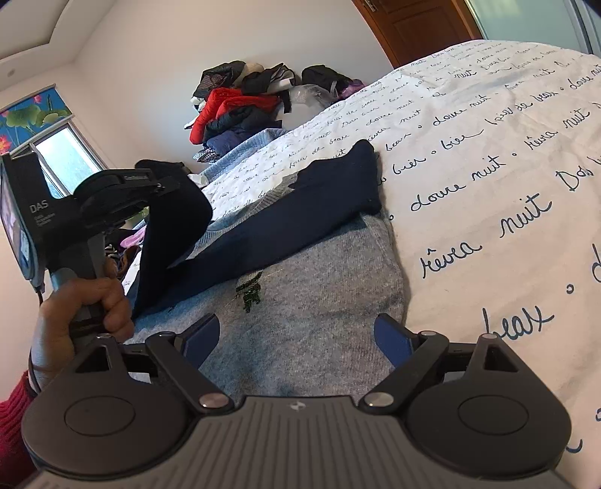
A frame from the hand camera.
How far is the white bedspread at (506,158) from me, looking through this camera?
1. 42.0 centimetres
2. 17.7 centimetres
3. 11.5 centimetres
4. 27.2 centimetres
2.
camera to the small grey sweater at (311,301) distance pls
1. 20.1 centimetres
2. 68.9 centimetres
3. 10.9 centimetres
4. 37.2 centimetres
1.
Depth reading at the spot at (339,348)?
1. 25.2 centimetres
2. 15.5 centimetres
2.
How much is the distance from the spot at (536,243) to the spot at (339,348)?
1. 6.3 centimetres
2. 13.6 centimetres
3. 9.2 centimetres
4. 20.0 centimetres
2.
